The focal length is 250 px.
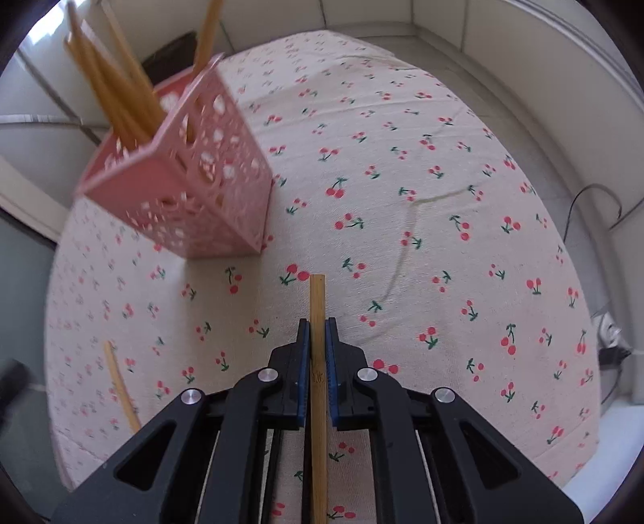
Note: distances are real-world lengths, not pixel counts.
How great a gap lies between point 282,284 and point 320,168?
0.088m

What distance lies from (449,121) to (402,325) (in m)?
0.179

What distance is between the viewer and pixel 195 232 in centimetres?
12.5

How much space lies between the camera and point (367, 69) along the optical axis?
212mm

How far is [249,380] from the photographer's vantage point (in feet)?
0.238

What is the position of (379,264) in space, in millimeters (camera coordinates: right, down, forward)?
(35, -1, 139)

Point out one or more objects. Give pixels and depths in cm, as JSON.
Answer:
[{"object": "cherry-print tablecloth", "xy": [402, 169], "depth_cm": 15.7}, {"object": "pink lattice holder", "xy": [188, 189], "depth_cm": 8.7}, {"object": "wooden chopstick", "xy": [317, 298], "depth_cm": 12.8}]

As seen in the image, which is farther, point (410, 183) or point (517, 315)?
point (410, 183)

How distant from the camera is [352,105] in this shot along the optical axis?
0.190 meters

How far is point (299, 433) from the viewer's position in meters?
0.114

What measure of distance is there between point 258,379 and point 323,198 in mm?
122

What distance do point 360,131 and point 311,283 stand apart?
13.0 centimetres

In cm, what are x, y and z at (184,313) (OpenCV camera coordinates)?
(-9.1, 3.2, 15.1)

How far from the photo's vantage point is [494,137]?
0.514 feet

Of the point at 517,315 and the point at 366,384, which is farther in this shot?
the point at 517,315

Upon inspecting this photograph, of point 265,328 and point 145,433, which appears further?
point 265,328

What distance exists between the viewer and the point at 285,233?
15.6cm

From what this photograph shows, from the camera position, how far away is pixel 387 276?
0.136 meters
